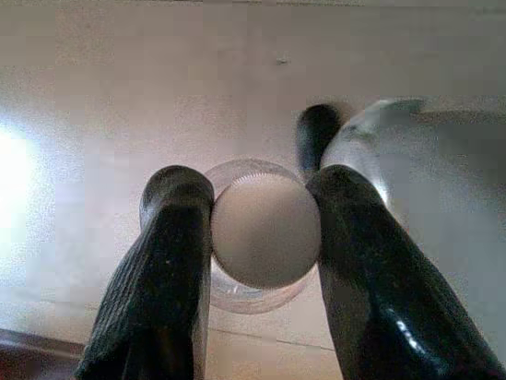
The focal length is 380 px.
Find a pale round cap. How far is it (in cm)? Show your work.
Pixel: (265, 219)
Endpoints: (266, 173), (266, 288)
Size in the image = 288 - 173 = 115 px
Physical size: about 2.7 cm
Distance = focal length * physical size / size in the image = 380 * 2.7 / 115 = 8.9 cm
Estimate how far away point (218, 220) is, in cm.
8.6
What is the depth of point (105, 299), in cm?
6.3
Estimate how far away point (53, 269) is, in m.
0.757
